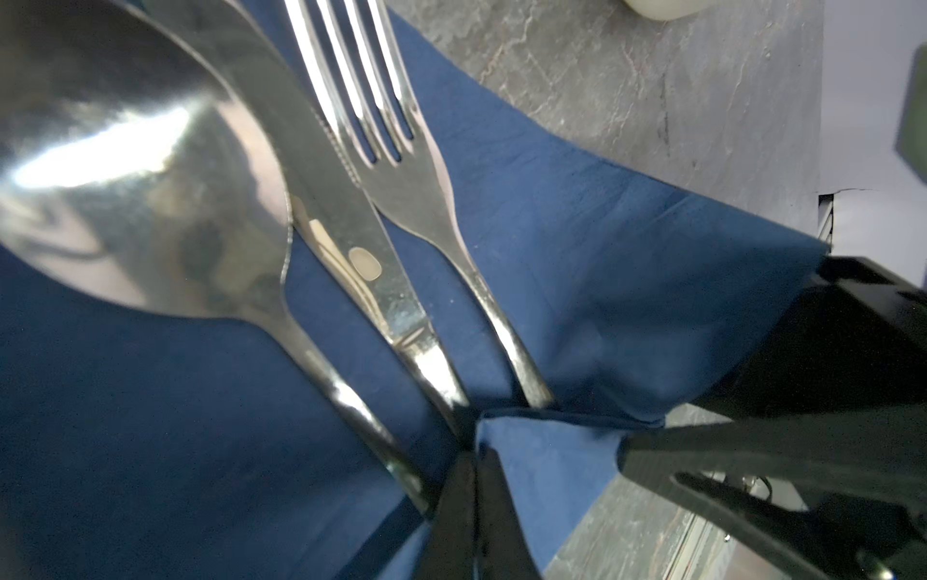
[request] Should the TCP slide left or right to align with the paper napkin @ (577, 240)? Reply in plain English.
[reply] Compared with the jaws, the paper napkin @ (577, 240) is off to the right.
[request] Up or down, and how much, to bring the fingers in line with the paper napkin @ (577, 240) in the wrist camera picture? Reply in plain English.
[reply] Measured in the wrist cam image, the paper napkin @ (577, 240)'s vertical distance from the end effector's aim line is 0.047 m up.
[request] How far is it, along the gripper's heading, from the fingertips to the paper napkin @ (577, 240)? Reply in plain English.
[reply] The approach depth from the fingertips to the paper napkin @ (577, 240) is about 0.053 m.
